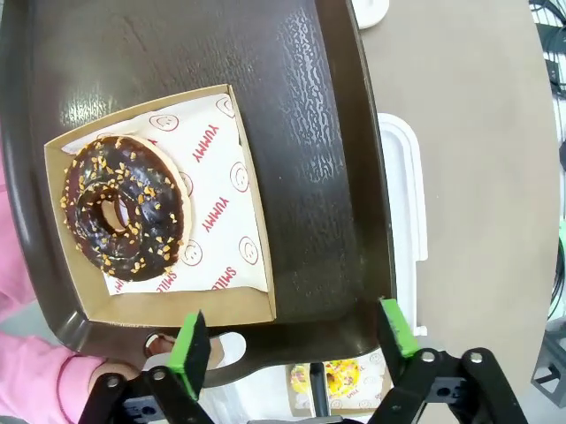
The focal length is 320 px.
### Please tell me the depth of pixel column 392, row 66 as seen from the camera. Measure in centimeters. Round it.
The distance between the lens and pixel column 392, row 66 is 35 cm.

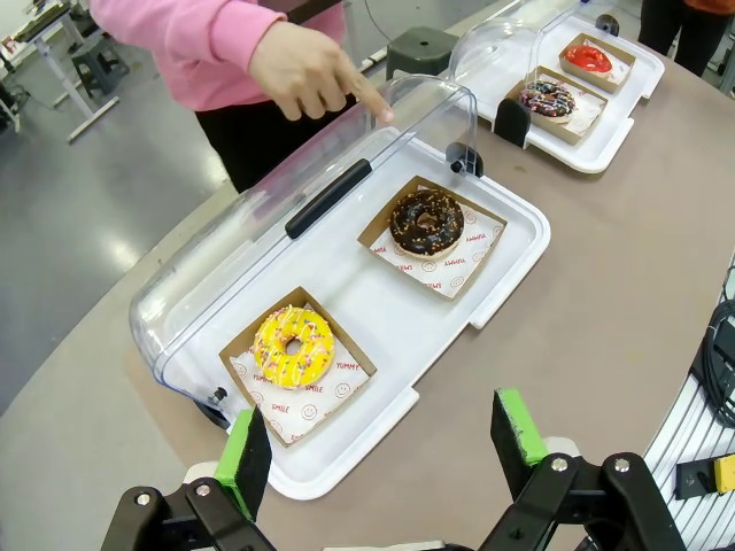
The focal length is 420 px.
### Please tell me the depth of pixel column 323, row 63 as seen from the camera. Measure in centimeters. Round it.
The distance between the lens and pixel column 323, row 63 is 34 cm.

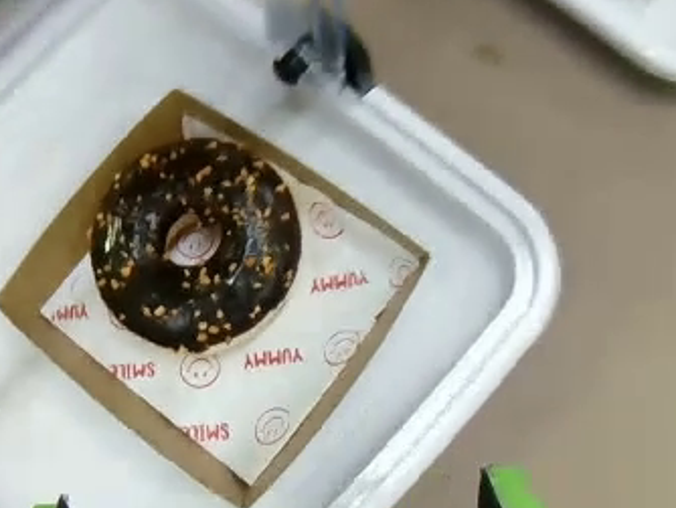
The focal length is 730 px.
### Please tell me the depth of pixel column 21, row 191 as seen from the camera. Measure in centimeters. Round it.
The distance between the lens and pixel column 21, row 191 is 34 cm.

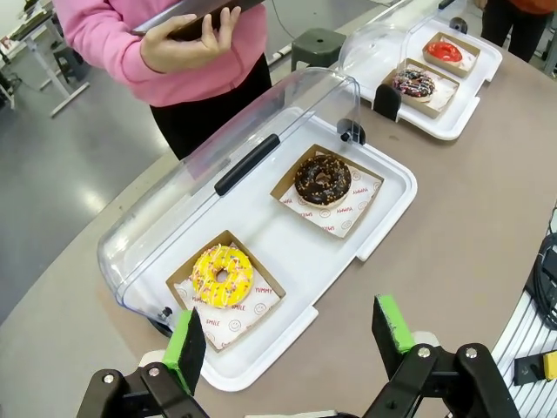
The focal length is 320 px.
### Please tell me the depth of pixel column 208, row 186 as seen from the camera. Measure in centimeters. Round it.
The distance between the lens and pixel column 208, row 186 is 33 cm.

